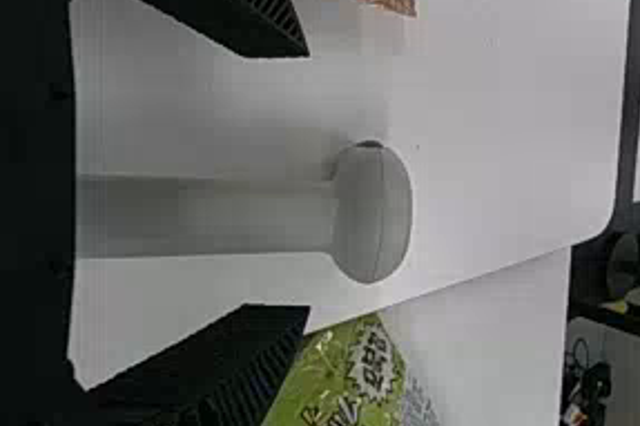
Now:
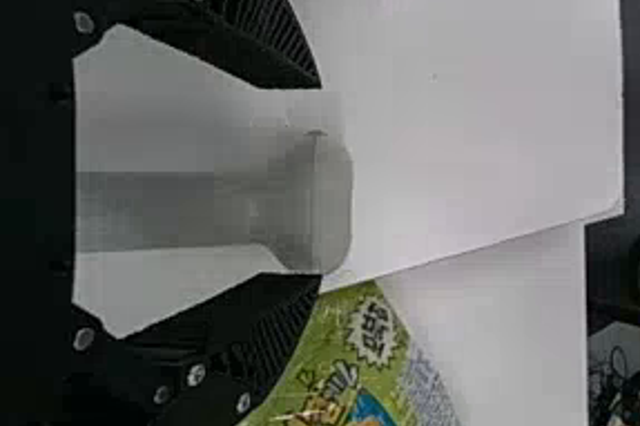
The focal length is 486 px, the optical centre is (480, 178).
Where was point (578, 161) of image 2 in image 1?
[575, 189]
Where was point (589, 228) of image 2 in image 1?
hidden
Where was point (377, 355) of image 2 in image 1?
[377, 389]
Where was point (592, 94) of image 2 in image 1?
[594, 123]
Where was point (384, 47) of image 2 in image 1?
[403, 82]
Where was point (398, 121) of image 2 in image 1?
[410, 156]
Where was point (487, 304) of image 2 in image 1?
[476, 325]
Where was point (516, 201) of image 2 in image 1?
[514, 230]
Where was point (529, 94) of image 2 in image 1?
[536, 125]
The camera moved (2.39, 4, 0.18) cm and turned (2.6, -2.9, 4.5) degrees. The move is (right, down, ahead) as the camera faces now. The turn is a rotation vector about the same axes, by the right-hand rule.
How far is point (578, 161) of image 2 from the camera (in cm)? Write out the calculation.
Same point in image 1: (575, 189)
Lens distortion: small
With the camera's turn undone = (575, 189) rotated by (-2.6, 2.9, -4.5) degrees = (602, 203)
Disparity in y = 203 - 161 = 42 px
Pixels from centre = 203 - 178 = 25 px
Depth = (focal length * move down - pixels from centre * move ahead) / disparity = (486 * 4 - 25 * 0.18) / 42 = (1944 - 4.5) / 42 = 1939.5 / 42 = 46.2 cm
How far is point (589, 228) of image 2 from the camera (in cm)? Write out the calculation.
Same point in image 1: hidden, so can't triangulate
Estimated depth ~ 188.0 cm
